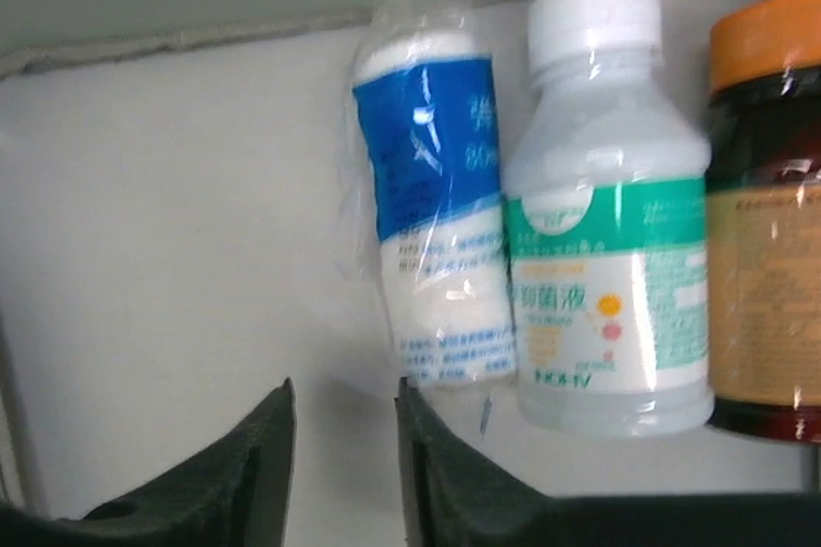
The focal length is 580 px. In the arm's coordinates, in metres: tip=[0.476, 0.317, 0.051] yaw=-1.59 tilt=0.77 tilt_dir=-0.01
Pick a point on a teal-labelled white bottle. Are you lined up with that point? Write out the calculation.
Teal-labelled white bottle: at (606, 167)
Where the gripper would land if lowered vertically: (347, 387)
Gap right in the picture ≈ 0.055 m
Gap up in the picture ≈ 0.054 m
Picture right, in the arm's axes = (cos(yaw), sin(yaw)) = (cos(-1.59), sin(-1.59)) = (-0.019, -1.000)
Picture up, in the arm's axes = (-sin(yaw), cos(yaw)) = (1.000, -0.019)
Move = gap right · picture right + gap up · picture up = 0.055 · (-0.019, -1.000) + 0.054 · (1.000, -0.019) = (0.053, -0.056) m
New position = tip + move = (0.476, 0.317) + (0.053, -0.056) = (0.529, 0.261) m
Length of the move = √(0.053² + (-0.056)²) = 0.077 m
Lined up (within 0.02 m)? 0.077 ≥ 0.02, so no
